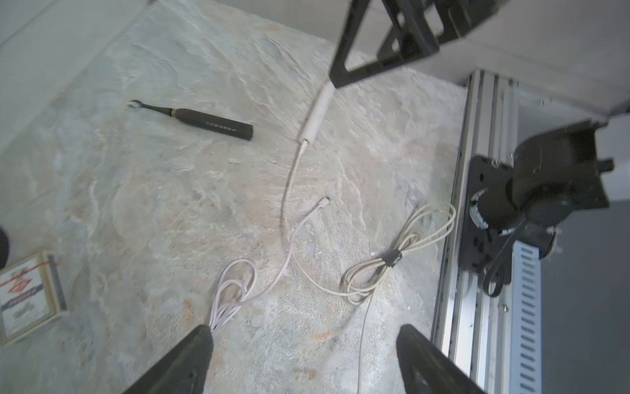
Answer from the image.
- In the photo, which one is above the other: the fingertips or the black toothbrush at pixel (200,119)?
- the black toothbrush at pixel (200,119)
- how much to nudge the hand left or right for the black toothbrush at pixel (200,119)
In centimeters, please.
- left: 17.5cm
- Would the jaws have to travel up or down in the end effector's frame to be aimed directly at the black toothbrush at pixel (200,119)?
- up
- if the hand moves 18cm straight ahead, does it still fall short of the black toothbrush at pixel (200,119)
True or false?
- true
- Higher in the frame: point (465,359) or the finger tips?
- the finger tips
